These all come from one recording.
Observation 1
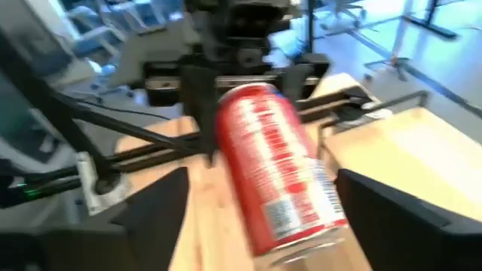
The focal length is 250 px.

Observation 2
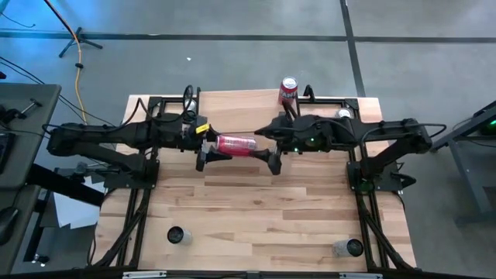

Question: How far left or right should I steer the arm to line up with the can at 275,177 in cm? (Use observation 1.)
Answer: 0.7 to the right

